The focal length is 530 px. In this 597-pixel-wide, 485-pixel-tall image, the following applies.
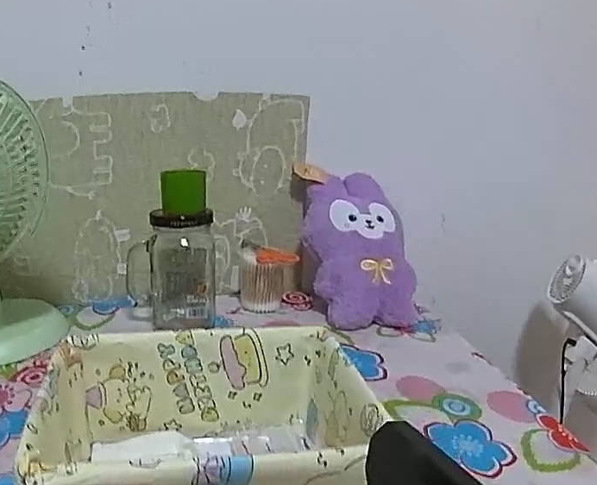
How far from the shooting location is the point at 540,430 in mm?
450

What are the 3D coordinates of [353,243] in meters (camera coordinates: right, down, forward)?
(0.069, 0.000, 0.671)

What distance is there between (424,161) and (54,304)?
58.6 cm

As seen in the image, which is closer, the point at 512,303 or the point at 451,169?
the point at 451,169

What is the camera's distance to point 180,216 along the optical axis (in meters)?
0.581

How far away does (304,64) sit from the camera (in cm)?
72.2

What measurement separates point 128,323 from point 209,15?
1.393 ft

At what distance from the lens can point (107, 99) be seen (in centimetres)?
65.7

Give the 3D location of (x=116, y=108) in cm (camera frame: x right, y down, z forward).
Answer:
(-23.1, -18.7, 66.4)

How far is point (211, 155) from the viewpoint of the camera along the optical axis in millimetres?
716

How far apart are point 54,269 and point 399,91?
558mm

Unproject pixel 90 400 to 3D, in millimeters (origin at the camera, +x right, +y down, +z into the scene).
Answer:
(-152, 112, 354)

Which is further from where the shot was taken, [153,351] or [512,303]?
[512,303]

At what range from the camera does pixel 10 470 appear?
33.3 centimetres

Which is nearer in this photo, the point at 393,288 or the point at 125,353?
the point at 125,353

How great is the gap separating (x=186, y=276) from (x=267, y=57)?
1.086 feet

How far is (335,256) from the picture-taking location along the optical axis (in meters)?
0.671

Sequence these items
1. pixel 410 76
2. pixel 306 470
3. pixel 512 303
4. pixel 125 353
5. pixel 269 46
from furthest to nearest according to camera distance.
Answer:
pixel 512 303 > pixel 410 76 > pixel 269 46 > pixel 125 353 > pixel 306 470

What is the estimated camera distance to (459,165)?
0.825 metres

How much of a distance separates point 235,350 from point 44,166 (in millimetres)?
270

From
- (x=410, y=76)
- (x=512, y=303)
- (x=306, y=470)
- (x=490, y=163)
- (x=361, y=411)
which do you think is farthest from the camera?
(x=512, y=303)

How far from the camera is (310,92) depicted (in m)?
0.734

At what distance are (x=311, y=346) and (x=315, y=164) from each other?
1.367 ft
